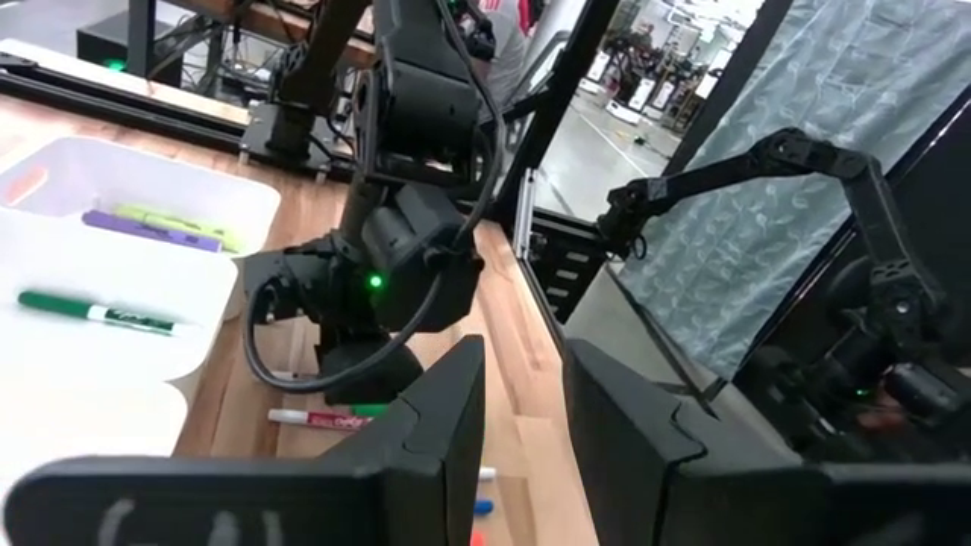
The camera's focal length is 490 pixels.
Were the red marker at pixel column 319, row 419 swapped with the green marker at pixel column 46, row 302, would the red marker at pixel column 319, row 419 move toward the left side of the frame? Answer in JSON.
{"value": "yes"}
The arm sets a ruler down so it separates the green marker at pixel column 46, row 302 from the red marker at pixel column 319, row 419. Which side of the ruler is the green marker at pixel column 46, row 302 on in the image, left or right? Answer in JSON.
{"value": "left"}
